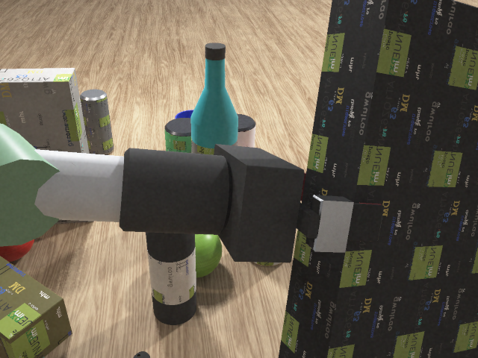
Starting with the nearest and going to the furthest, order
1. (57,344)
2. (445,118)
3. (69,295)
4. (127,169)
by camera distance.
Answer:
(127,169) → (445,118) → (57,344) → (69,295)

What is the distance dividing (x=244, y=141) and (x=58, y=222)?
36.7 cm

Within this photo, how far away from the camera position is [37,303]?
0.539 meters

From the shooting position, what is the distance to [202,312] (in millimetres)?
622

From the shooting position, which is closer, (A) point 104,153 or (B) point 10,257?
(B) point 10,257

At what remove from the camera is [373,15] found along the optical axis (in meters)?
0.266

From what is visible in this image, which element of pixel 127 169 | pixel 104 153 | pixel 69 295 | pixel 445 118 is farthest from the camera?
pixel 104 153

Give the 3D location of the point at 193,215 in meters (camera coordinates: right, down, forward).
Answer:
(-0.028, 0.022, 0.275)

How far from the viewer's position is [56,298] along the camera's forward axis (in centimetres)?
54.7

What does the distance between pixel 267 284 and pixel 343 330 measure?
1.240ft

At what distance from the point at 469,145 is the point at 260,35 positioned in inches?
62.38

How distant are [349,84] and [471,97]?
0.090m

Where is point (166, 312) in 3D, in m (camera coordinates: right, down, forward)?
(-0.096, 0.177, 0.590)

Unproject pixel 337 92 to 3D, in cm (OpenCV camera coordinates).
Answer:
(6.4, -5.7, 29.3)

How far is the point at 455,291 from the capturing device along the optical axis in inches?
13.45

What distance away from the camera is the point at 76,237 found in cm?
74.2

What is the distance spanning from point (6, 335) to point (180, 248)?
214 millimetres

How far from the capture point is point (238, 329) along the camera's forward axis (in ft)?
1.969

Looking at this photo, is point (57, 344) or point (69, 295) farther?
point (69, 295)

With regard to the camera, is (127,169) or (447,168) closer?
(127,169)

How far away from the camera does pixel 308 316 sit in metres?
0.315

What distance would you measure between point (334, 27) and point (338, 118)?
0.062m

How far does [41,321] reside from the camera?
1.736ft
